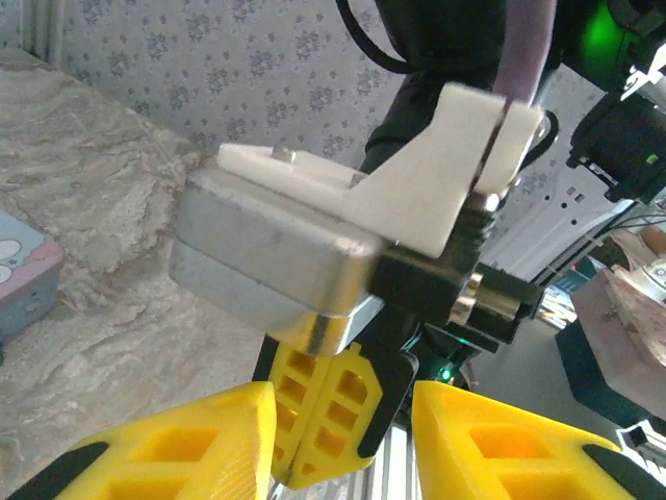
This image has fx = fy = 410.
Laterally, the pale blue tin at (19, 274) lies away from the gripper tips by 26 cm left.
Seen from the camera, the pale blue tin at (19, 274) lies at a depth of 33 cm.
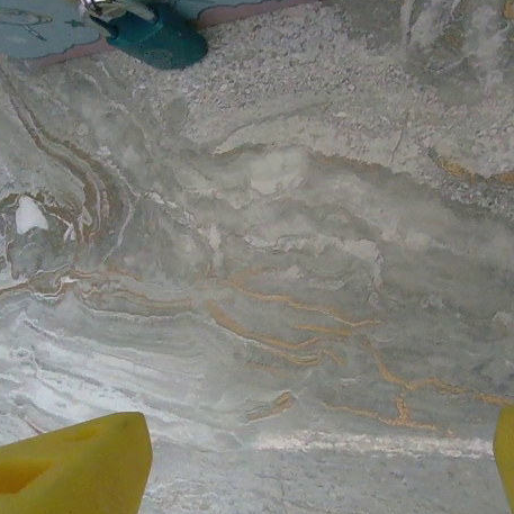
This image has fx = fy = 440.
Laterally, the padlock at (162, 42) lies away from the gripper tips by 5 cm left.
Seen from the camera, the padlock at (162, 42) lies at a depth of 15 cm.
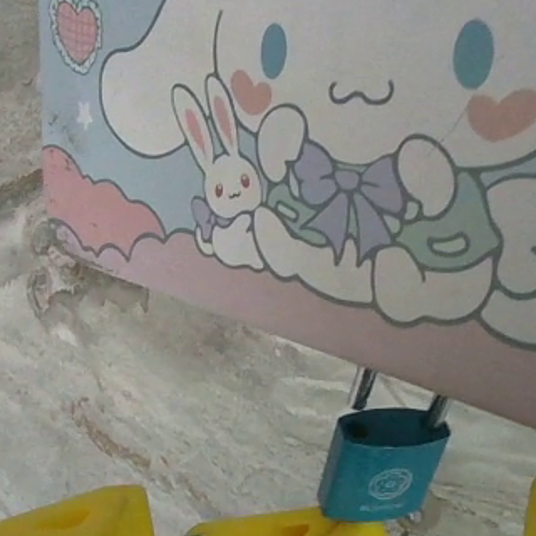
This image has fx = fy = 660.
Laterally, the padlock at (384, 468) lies away from the gripper tips by 1 cm right.
Seen from the camera, the padlock at (384, 468) lies at a depth of 13 cm.
